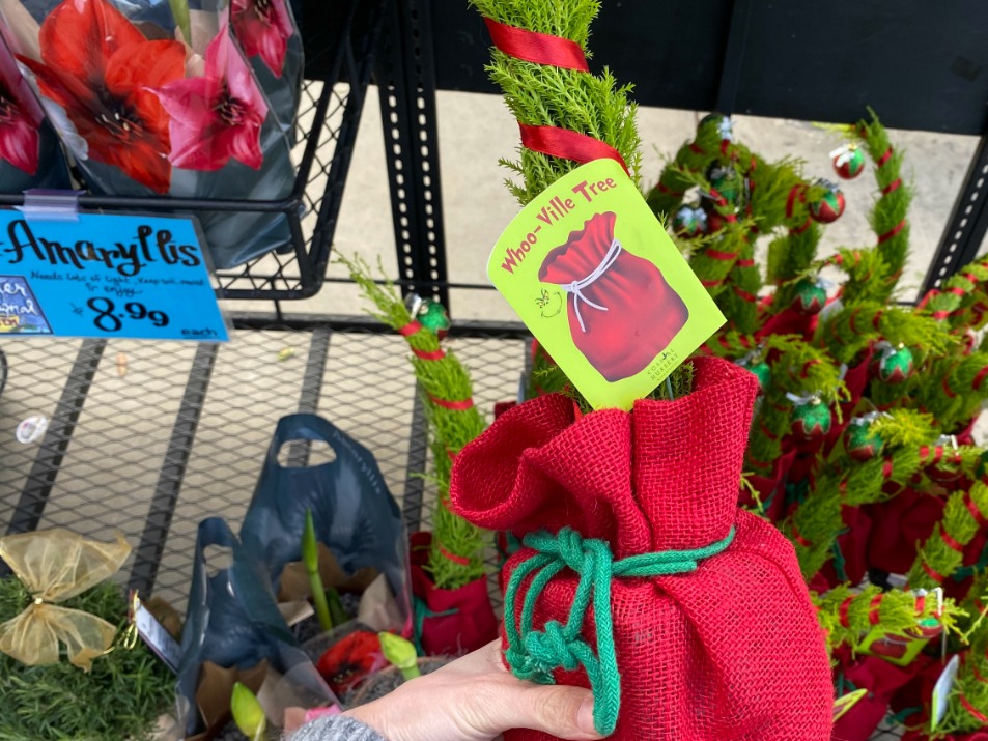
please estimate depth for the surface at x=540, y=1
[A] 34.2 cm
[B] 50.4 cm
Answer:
[B]
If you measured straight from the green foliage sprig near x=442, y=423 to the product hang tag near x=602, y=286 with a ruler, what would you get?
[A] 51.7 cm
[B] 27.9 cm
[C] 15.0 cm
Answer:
[B]
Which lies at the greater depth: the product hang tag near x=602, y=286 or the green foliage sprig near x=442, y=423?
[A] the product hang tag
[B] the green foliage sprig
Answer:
[B]
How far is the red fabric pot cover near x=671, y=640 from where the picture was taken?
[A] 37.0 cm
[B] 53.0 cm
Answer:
[B]
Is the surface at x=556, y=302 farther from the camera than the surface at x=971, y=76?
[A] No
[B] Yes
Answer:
[A]
